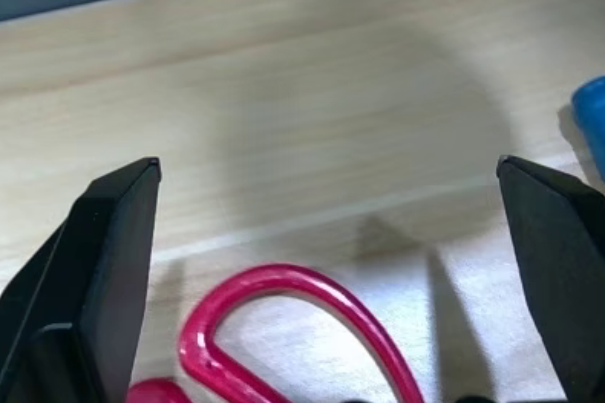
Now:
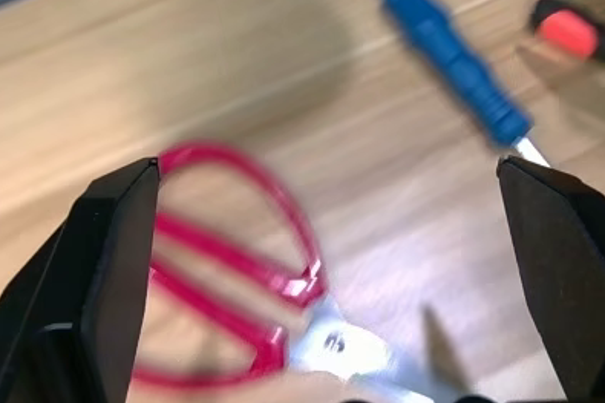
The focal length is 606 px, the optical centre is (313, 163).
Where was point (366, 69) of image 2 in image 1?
hidden
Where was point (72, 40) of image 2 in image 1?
[141, 76]
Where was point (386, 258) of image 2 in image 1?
out of view
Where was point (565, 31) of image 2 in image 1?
out of view
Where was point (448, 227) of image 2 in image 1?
out of view
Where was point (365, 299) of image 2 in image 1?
out of view
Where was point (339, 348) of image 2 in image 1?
out of view
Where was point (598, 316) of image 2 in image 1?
on the gripper
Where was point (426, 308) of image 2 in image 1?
out of view
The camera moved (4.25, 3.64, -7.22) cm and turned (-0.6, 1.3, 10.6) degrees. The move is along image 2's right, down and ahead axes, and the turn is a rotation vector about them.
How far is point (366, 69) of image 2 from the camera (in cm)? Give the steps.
In image 1: hidden, so can't triangulate
Depth by eye ≈ 26.0 cm
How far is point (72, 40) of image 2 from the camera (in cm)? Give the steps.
In image 1: (141, 76)
Lens distortion: small
Corrected for the turn = (141, 76) rotated by (0.6, -1.3, -10.6) degrees = (112, 104)
Shift in y = 104 − 40 = 64 px
Pixels from centre = 104 − 163 = -59 px
Depth = (focal length × move down − pixels from centre × move ahead) ÷ shift = (606 × 3.64 − (-59) × (-7.22)) ÷ 64 = (2205.84 − 425.98) ÷ 64 = 1779.86 ÷ 64 = 27.8 cm
